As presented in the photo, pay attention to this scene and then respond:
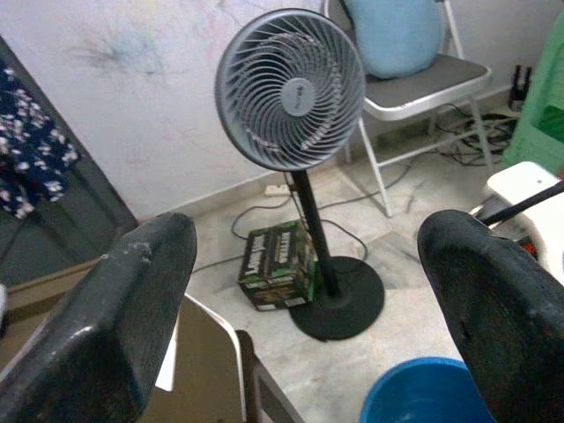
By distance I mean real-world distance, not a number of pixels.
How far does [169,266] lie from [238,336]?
541 mm

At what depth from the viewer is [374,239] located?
118.9cm

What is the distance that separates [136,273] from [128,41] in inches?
51.28

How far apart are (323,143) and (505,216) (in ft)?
1.35

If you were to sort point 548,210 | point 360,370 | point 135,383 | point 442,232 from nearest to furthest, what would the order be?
1. point 135,383
2. point 442,232
3. point 548,210
4. point 360,370

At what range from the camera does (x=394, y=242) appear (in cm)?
115.4

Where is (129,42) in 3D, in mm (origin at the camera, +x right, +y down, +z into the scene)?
(-493, -545, 1148)

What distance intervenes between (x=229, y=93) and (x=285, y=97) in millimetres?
93

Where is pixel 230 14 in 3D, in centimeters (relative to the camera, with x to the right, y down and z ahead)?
(-17.2, -64.6, 116.7)

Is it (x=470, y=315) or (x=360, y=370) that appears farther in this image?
(x=360, y=370)

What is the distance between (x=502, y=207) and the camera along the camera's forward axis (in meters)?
0.28

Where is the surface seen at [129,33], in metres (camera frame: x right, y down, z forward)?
(-0.486, -0.568, 1.132)

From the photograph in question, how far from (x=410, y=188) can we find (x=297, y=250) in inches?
21.33

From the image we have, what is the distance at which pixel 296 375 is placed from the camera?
0.94m

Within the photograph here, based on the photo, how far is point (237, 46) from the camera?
0.54 meters

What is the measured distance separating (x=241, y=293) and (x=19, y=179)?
2.243 ft

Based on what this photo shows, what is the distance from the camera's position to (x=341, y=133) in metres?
0.65

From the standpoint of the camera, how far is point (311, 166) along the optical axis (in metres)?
0.65

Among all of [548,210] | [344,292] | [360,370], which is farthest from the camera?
[344,292]

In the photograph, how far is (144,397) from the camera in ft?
0.24

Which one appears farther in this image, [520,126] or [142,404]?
[520,126]

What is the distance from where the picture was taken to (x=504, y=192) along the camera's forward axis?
0.28 m

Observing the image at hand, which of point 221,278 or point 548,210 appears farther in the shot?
point 221,278
